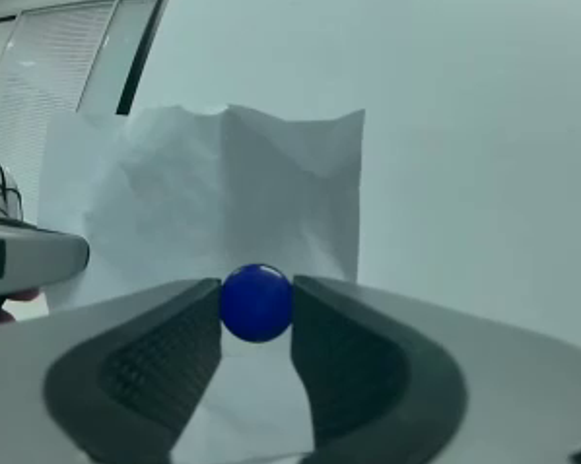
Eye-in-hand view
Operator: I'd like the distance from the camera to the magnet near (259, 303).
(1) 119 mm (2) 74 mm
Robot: 1
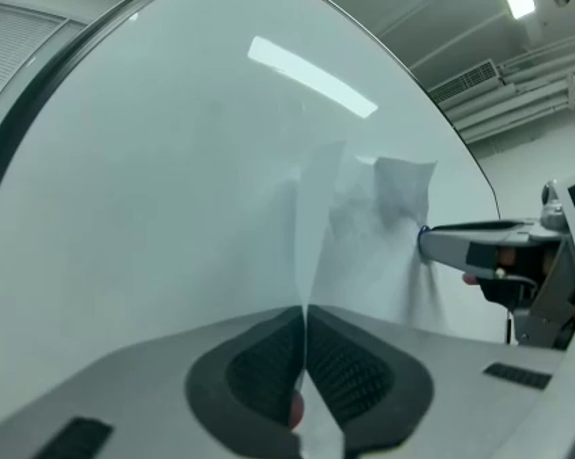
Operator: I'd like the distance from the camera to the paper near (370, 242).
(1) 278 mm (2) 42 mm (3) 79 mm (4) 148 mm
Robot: 4
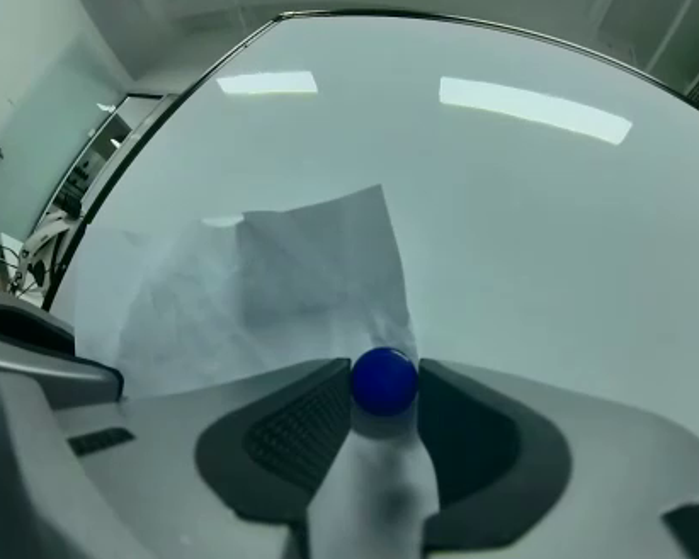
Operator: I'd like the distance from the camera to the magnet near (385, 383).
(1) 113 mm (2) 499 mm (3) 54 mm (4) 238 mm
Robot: 1
